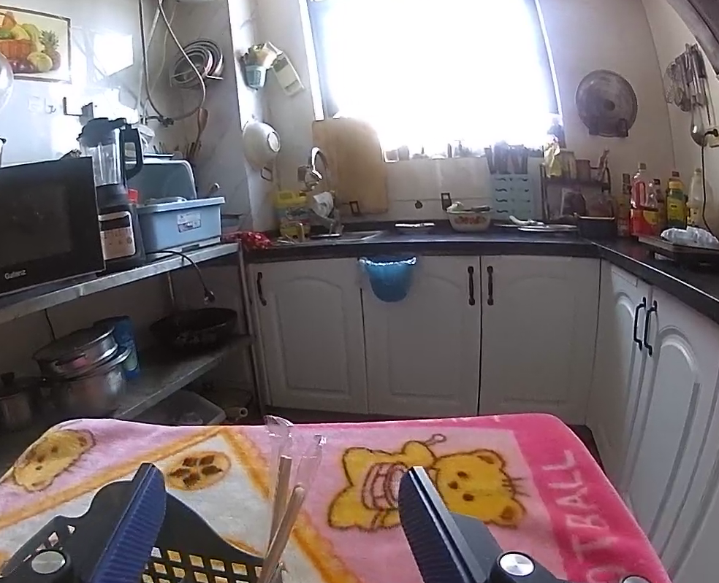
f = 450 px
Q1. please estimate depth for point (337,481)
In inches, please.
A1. About 18.6 inches

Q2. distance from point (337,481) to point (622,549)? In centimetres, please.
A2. About 32.0 centimetres

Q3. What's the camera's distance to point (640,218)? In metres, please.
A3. About 1.393 metres

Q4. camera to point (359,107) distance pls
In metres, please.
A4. About 2.060 metres

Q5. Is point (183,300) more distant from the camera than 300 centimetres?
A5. No

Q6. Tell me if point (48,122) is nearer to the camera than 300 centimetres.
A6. Yes

